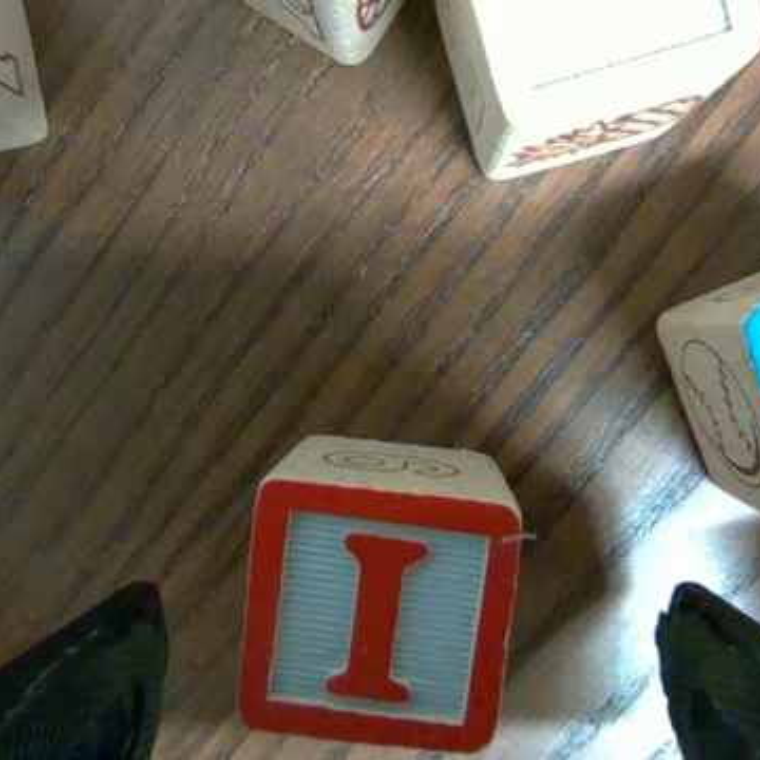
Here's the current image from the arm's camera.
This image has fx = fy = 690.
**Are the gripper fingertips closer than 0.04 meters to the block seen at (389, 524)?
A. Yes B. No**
A

